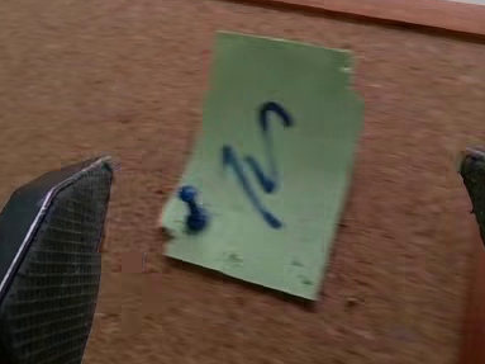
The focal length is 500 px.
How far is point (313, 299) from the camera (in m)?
0.127
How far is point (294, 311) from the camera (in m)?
0.126
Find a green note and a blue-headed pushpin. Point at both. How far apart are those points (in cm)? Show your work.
Green note: at (270, 166), depth ≈ 15.4 cm
Blue-headed pushpin: at (196, 221), depth ≈ 14.3 cm
Difference in the image plane ≈ 2.7 cm
Depth difference = 15.4 − 14.3 = 1.1 cm
Straight-line distance = √(difference in the image plane² + depth difference²) = √(2.7² + 1.1²) = 2.9 cm
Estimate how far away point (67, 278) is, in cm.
7.6
